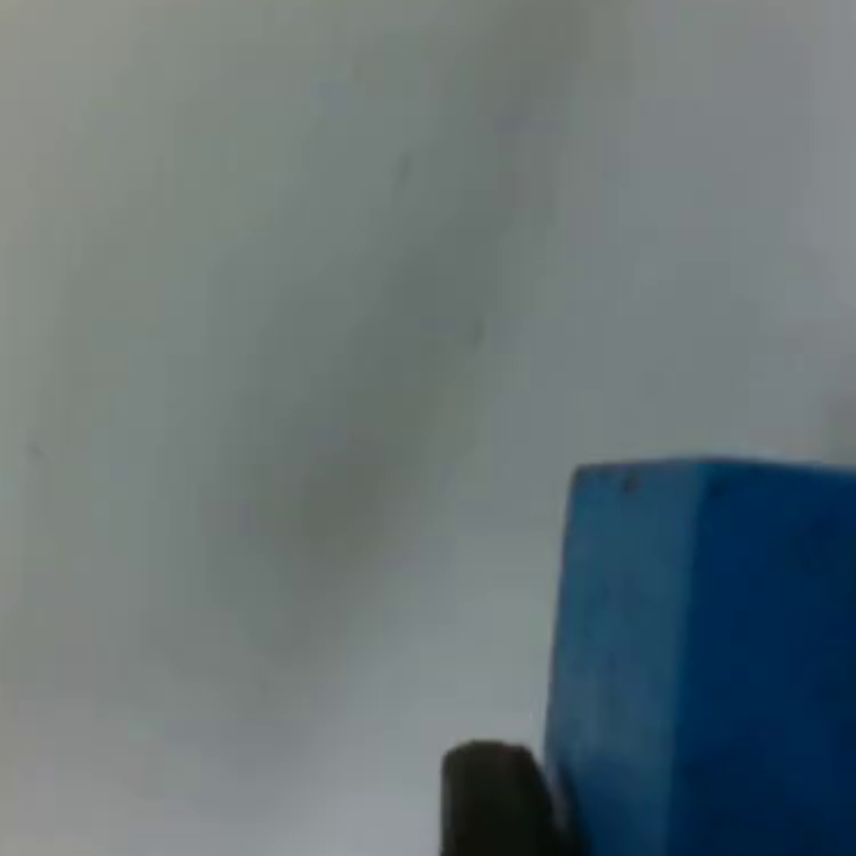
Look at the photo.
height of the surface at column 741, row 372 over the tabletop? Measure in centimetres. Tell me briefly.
Its height is 0.0cm.
